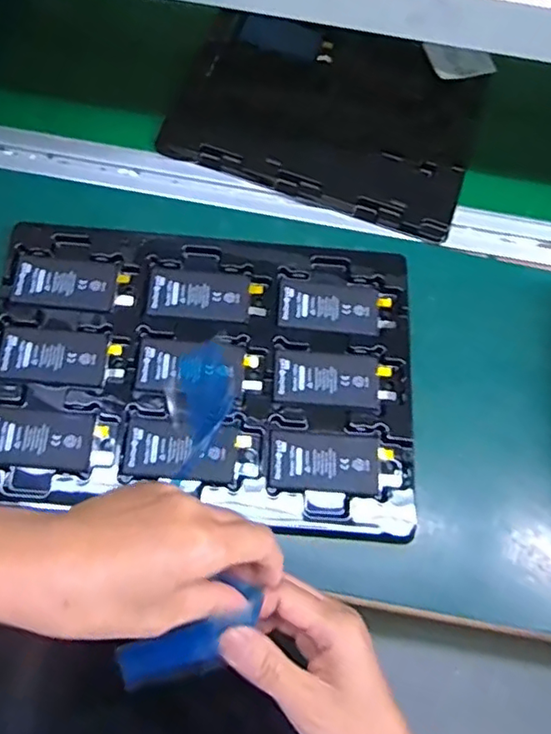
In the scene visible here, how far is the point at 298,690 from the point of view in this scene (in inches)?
12.80

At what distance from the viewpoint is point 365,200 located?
51.9cm

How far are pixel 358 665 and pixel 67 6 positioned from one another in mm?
697

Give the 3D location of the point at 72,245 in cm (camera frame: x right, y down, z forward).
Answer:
(-17.0, -10.2, 46.9)

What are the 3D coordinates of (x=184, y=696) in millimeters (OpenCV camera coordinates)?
(-72, 254, 473)

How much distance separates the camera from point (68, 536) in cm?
27.2

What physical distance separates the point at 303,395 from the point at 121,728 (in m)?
0.283

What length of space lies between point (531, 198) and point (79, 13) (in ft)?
1.776

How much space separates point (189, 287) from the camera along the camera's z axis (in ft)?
1.552

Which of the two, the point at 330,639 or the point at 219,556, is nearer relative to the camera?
the point at 219,556

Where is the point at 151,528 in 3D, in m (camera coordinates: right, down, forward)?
(-0.059, 0.075, 0.276)

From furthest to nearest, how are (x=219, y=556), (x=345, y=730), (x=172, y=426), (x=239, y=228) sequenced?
(x=239, y=228)
(x=172, y=426)
(x=345, y=730)
(x=219, y=556)

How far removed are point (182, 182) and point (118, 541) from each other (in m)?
0.349

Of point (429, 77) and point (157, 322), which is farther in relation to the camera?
point (429, 77)

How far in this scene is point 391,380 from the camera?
1.566ft

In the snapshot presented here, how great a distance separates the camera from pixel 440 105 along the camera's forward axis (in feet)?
1.821

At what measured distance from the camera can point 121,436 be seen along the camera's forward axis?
0.438 meters

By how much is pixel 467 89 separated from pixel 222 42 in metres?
0.243

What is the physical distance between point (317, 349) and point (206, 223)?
6.09 inches

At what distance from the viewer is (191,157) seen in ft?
1.699

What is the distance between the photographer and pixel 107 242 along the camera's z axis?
0.473m

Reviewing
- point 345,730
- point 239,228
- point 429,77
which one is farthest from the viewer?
point 429,77

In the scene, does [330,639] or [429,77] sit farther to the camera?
[429,77]
